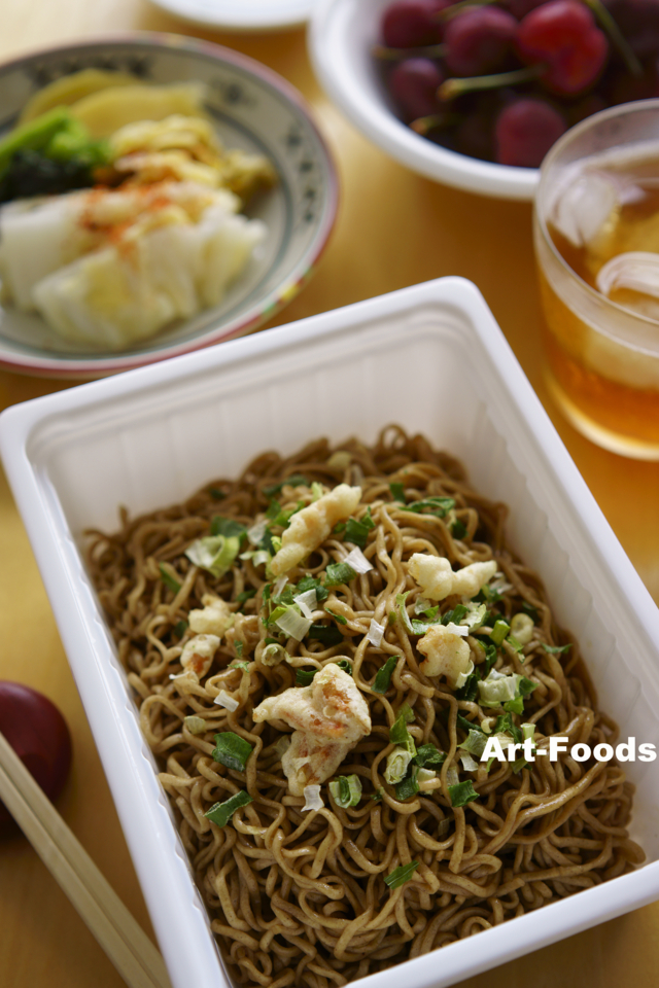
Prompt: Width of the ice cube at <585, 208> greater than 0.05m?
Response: no

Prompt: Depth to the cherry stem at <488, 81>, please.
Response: approximately 0.48m

